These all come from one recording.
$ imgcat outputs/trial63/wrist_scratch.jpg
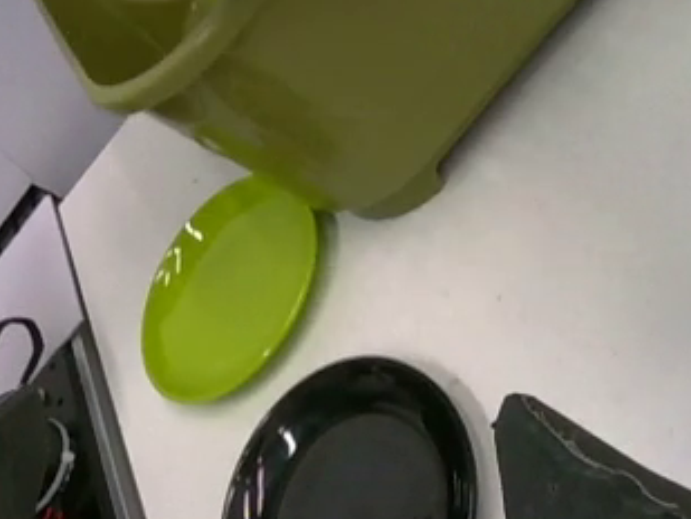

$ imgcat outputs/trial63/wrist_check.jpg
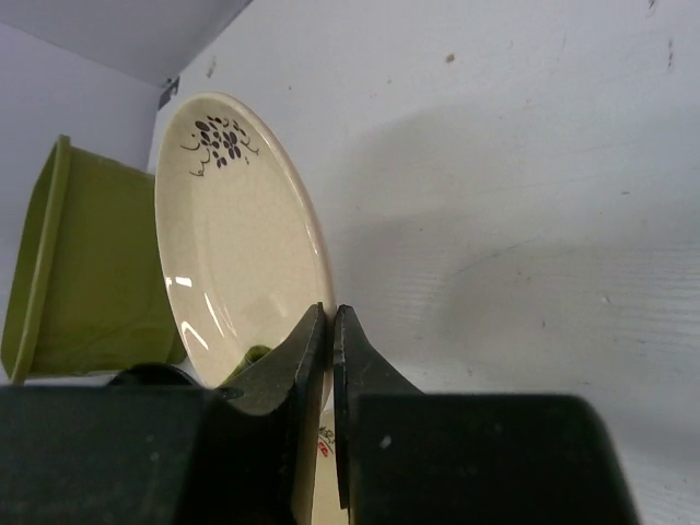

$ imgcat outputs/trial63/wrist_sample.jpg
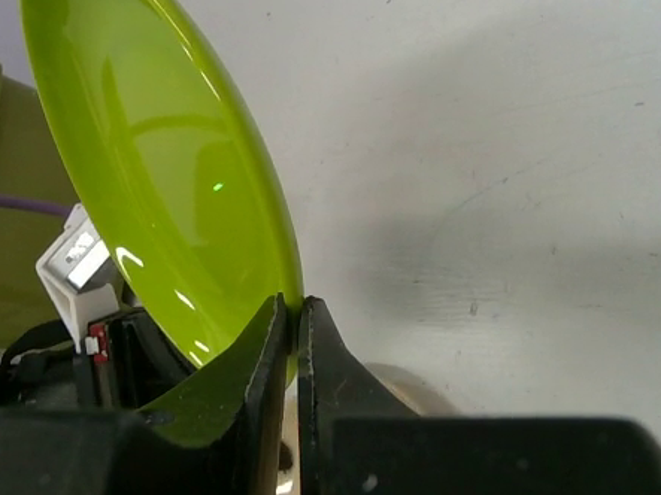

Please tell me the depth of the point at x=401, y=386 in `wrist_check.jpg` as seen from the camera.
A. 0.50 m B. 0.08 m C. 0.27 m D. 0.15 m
B
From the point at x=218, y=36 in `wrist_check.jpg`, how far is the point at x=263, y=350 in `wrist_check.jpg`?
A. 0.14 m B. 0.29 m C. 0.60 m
C
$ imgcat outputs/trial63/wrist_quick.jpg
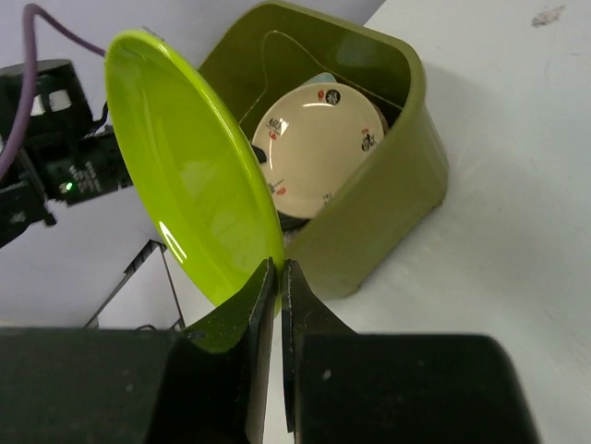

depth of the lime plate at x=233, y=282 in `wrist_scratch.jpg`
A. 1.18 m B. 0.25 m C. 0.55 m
C
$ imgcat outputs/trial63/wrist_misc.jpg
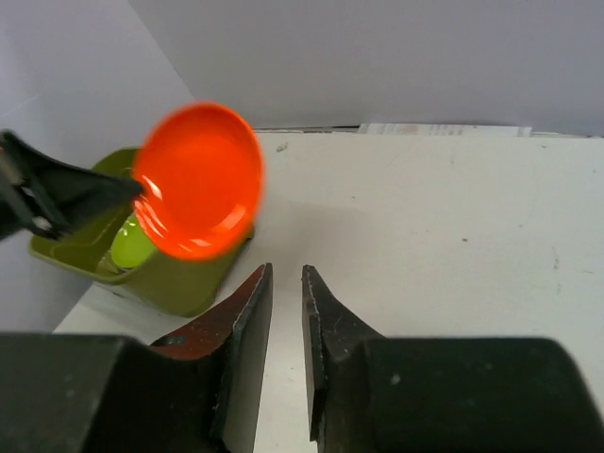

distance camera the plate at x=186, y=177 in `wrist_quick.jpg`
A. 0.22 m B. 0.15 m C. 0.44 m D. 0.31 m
A
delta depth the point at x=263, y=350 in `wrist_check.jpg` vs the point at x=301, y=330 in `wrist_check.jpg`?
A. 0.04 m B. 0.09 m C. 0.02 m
B
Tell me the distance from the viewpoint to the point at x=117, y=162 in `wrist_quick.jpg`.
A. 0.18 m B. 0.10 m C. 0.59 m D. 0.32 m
D
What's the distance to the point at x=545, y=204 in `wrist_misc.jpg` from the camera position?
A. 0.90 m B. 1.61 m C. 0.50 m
C
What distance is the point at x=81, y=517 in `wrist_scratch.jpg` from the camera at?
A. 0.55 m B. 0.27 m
A
